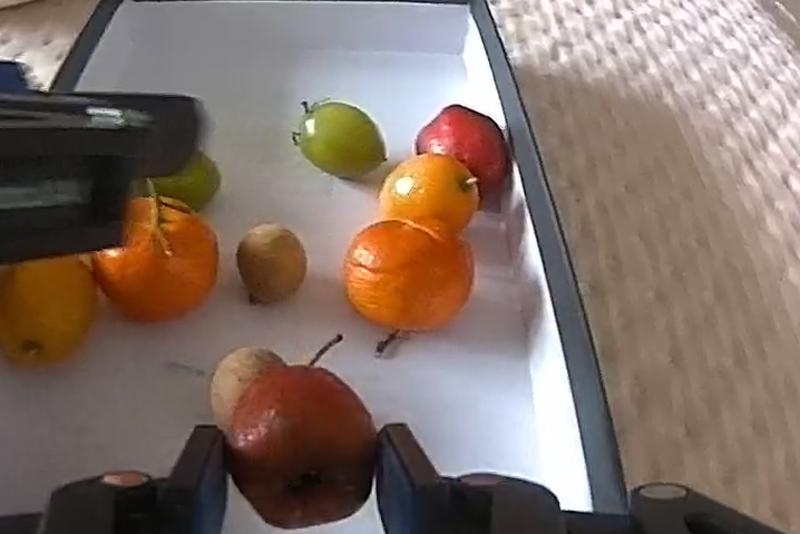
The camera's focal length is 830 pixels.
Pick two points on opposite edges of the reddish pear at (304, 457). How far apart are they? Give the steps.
True size ≈ 2.7 cm
Endpoints: (283, 362), (319, 525)
Apparent size = √((319 - 283)² + (525 - 362)²) = 167 px
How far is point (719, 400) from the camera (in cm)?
23.6
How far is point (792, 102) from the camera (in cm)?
37.1
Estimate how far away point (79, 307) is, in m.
0.239
